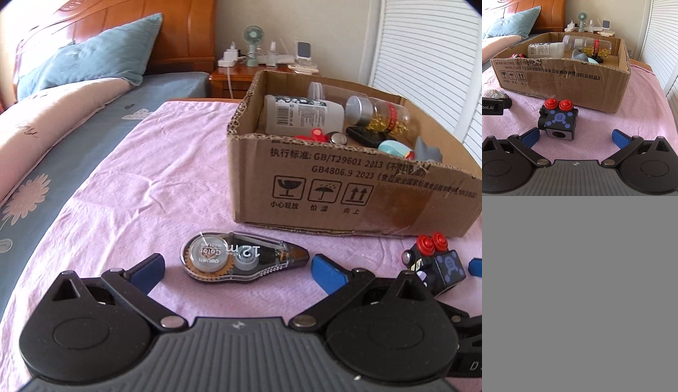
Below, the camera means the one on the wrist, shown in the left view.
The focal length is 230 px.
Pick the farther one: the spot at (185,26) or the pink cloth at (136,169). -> spot at (185,26)
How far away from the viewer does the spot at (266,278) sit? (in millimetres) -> 143
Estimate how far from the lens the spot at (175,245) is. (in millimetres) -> 162
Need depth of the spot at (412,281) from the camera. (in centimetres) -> 7.0
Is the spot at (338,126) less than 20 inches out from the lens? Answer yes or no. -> Yes.
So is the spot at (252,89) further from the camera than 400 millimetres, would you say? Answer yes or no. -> No.
